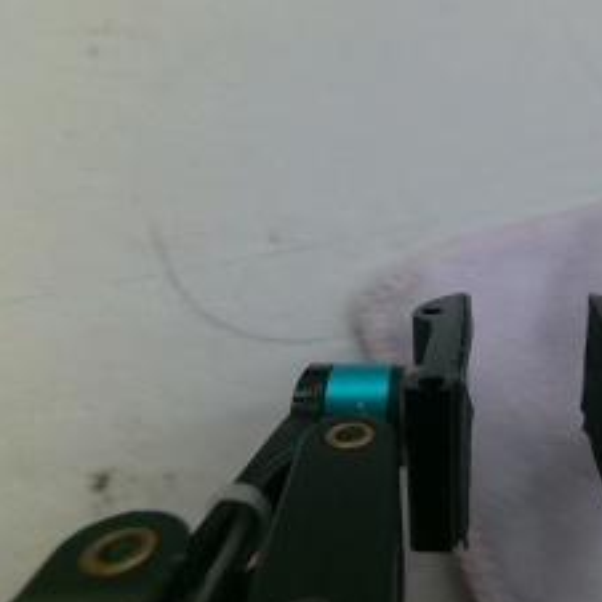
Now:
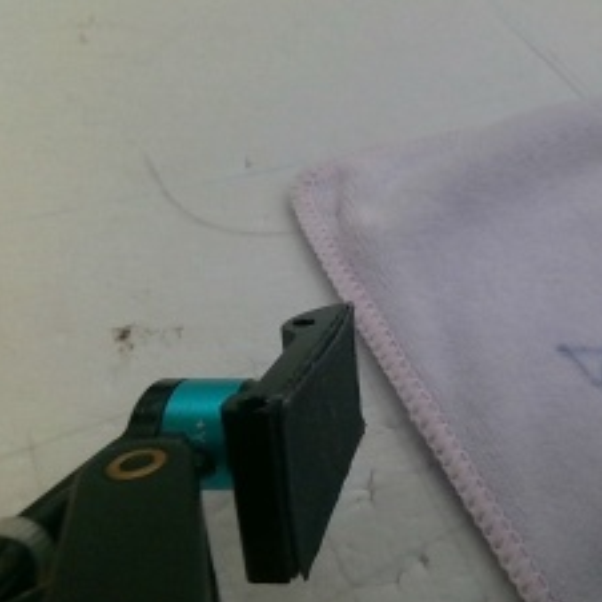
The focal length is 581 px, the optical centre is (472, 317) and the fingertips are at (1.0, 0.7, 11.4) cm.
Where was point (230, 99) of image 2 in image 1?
[259, 146]
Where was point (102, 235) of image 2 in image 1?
[89, 333]
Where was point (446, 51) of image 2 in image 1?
[514, 97]
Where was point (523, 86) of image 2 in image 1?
[599, 152]
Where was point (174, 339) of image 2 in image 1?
[162, 491]
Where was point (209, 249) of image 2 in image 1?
[217, 359]
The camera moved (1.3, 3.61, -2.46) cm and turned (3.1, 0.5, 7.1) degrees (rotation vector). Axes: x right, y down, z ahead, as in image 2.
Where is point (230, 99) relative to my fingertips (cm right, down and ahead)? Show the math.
Match in image 1: (259, 146)
Lens distortion: small
Corrected for the turn = (259, 146) rotated by (-3.1, -0.5, -7.1) degrees = (239, 207)
Parallax in y = 207 - 99 = 108 px
Pixels from centre = 207 - 317 = -110 px
Depth = (focal length * move down - pixels from centre * move ahead) / parallax = (581 * 3.61 - (-110) * (-2.46)) / 108 = (2097.41 - 270.6) / 108 = 1826.81 / 108 = 16.9 cm
Right of the camera = (x - centre x) * depth / focal length = (230 - 472) * 16.9 / 581 = -7.0 cm
Down from the camera = (y - centre y) * depth / focal length = (99 - 317) * 16.9 / 581 = -6.3 cm
Offset = (right, down, depth) - fingertips = (-7.0, -6.3, 16.9) - (1.0, 0.7, 11.4) = (-8.0, -7.0, 5.5) cm
Between the fingers? no
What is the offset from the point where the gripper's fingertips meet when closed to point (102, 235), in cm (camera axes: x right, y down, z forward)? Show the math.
Match in image 1: (89, 333)
Lens distortion: small
Corrected for the turn = (89, 333) rotated by (-3.1, -0.5, -7.1) degrees = (87, 413)
Parallax in y = 413 - 235 = 178 px
Pixels from centre = 413 - 317 = 96 px
Depth = (focal length * move down - pixels from centre * move ahead) / parallax = (581 * 3.61 - 96 * (-2.46)) / 178 = (2097.41 - (-236.16)) / 178 = 2333.57 / 178 = 13.1 cm
Right of the camera = (x - centre x) * depth / focal length = (102 - 472) * 13.1 / 581 = -8.3 cm
Down from the camera = (y - centre y) * depth / focal length = (235 - 317) * 13.1 / 581 = -1.8 cm
Offset = (right, down, depth) - fingertips = (-8.3, -1.8, 13.1) - (1.0, 0.7, 11.4) = (-9.3, -2.5, 1.7) cm
Between the fingers? no
